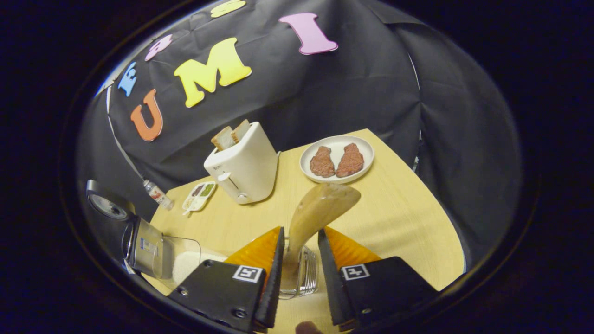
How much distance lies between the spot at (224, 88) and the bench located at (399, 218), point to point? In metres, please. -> About 0.739 meters.
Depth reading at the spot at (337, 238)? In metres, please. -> About 0.113 meters.
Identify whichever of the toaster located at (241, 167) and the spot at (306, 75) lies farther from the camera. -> The spot at (306, 75).
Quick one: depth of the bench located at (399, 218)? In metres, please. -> About 0.200 meters.
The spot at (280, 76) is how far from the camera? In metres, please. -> About 0.470 meters.
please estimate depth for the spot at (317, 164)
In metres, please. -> About 0.384 meters.
